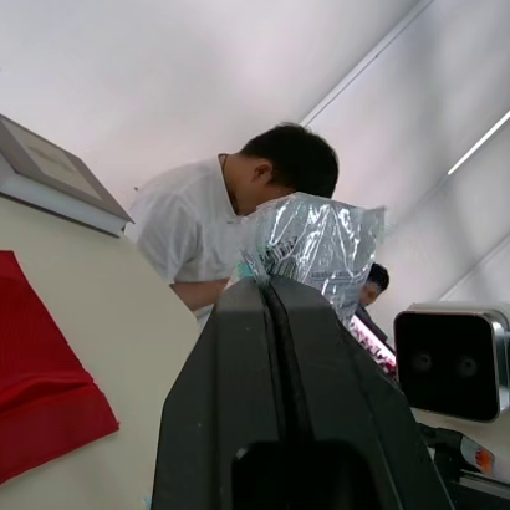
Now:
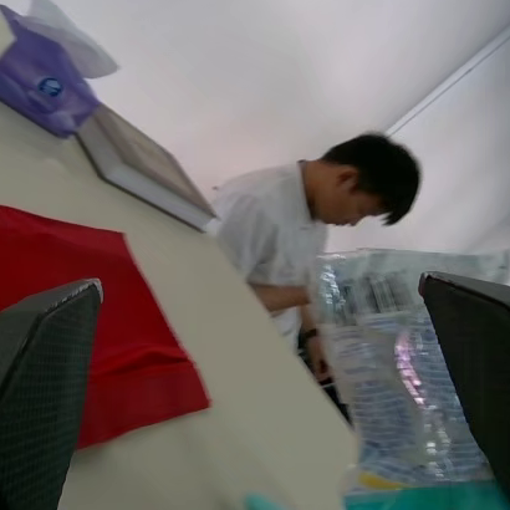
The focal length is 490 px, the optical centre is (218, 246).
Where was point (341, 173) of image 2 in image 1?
[257, 167]
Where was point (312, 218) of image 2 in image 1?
[235, 212]
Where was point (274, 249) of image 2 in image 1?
[200, 246]
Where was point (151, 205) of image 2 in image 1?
[55, 215]
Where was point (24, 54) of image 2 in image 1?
out of view
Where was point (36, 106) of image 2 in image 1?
out of view
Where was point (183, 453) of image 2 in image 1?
[80, 491]
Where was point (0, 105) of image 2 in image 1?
out of view
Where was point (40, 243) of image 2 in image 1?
out of view
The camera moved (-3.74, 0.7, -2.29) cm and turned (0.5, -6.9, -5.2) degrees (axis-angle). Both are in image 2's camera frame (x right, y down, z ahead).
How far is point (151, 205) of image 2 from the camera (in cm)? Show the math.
In image 1: (55, 215)
Lens distortion: small
Without the rotation = (55, 215) rotated by (-0.5, 6.9, 5.2) degrees = (121, 209)
Parallax in x = 121 − 151 = -30 px
Pixels from centre = 121 − 218 = -97 px
Depth = (focal length × move right − pixels from centre × move ahead) / parallax = (490 × (-3.74) − (-97) × (-2.29)) / (-30) = (-1832.6 − 222.13) / (-30) = -2054.73 / (-30) = 68.5 cm
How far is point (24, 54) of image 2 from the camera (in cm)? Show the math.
In image 1: out of view, so can't triangulate
Depth ≈ 48.6 cm
